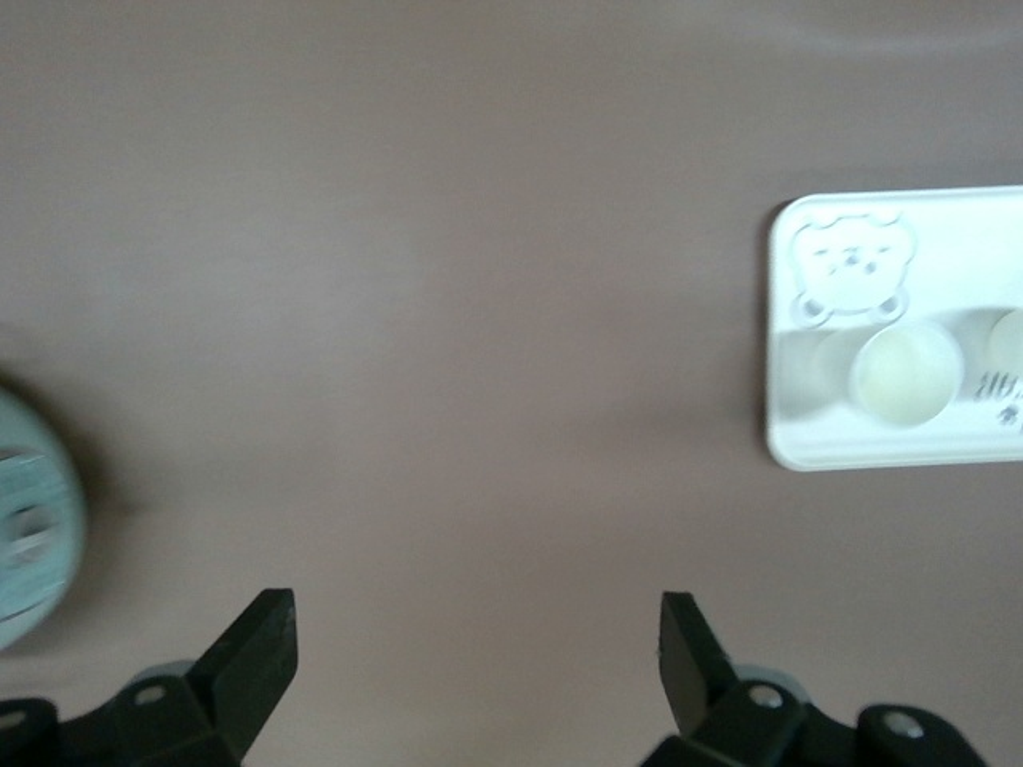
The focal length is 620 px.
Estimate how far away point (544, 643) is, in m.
0.55
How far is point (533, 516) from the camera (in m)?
0.53
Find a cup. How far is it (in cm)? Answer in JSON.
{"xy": [903, 377], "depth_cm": 47.9}
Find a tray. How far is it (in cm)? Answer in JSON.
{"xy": [959, 240], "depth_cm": 49.4}
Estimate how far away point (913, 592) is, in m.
0.54
